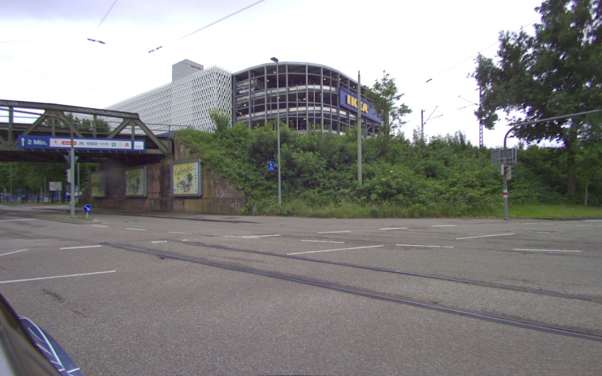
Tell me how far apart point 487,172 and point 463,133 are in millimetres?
14143

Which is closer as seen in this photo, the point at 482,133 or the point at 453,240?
the point at 453,240

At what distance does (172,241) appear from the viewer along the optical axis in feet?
34.8

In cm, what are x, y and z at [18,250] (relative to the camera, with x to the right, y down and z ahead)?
(-805, 180, 905)

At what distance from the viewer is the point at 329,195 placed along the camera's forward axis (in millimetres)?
21315

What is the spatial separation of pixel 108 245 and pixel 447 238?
35.5 ft

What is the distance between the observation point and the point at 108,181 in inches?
1333

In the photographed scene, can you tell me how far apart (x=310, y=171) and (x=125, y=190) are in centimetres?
2009

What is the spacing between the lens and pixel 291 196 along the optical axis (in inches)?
834

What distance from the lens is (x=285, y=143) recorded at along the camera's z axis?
1004 inches

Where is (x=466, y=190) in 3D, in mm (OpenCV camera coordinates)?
(12002, 228, 22134)

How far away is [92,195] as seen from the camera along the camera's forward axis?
3580 centimetres

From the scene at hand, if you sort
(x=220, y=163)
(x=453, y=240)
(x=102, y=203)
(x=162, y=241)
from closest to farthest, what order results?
(x=453, y=240) < (x=162, y=241) < (x=220, y=163) < (x=102, y=203)

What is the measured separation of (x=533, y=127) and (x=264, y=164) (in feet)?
92.3

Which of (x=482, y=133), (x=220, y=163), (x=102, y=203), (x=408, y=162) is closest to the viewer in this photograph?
(x=220, y=163)

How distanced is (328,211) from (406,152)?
15.5 meters

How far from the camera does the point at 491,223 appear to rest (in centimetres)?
1597

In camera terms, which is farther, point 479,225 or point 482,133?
point 482,133

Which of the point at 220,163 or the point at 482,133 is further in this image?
the point at 482,133

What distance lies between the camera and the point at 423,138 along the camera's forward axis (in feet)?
109

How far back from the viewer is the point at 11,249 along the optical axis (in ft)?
30.6

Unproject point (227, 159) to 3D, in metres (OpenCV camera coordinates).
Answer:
(-5.59, -2.20, 25.25)

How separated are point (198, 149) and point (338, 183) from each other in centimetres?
1190
